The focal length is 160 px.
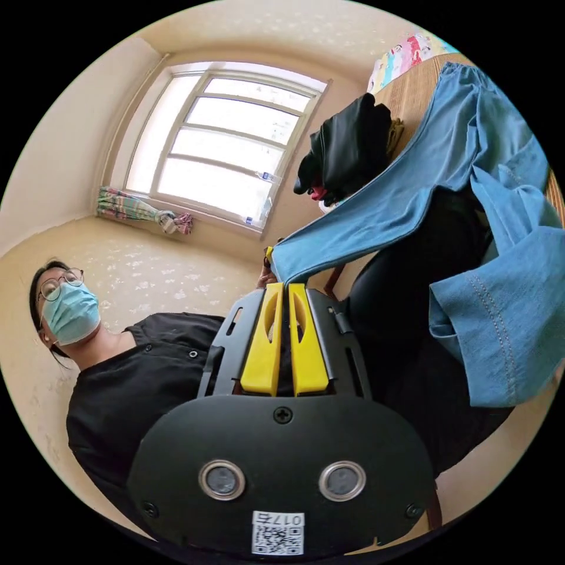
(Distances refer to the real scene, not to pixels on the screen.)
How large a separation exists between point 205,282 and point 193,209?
1.058 metres

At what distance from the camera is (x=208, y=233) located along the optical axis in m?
1.634

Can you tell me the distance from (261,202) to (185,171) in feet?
3.362

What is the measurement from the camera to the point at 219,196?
1596 millimetres

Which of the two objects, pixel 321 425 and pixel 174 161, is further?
pixel 174 161

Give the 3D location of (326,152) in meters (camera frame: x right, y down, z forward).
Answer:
(0.189, -0.568, 0.534)

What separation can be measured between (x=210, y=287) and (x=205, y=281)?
0.282 feet

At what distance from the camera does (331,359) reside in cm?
6.7

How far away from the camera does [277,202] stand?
1533 mm

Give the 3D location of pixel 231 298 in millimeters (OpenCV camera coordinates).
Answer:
(-342, 67, 1085)

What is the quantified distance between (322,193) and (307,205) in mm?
820

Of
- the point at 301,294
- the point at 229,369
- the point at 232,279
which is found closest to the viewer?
the point at 229,369

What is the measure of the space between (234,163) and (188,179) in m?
0.586

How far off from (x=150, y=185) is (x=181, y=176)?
19.85 inches

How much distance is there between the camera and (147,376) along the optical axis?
181 millimetres

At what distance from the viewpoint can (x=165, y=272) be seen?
101.0 centimetres

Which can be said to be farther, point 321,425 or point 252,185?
point 252,185

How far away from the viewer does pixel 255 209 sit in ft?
5.456

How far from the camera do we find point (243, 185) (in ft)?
5.116

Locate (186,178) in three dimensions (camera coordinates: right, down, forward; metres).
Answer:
(-1.117, -1.279, 1.479)

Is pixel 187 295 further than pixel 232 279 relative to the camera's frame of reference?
No

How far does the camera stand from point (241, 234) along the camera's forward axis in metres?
1.663

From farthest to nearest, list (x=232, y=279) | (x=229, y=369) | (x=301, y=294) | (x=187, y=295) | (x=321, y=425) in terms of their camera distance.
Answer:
(x=232, y=279)
(x=187, y=295)
(x=301, y=294)
(x=229, y=369)
(x=321, y=425)
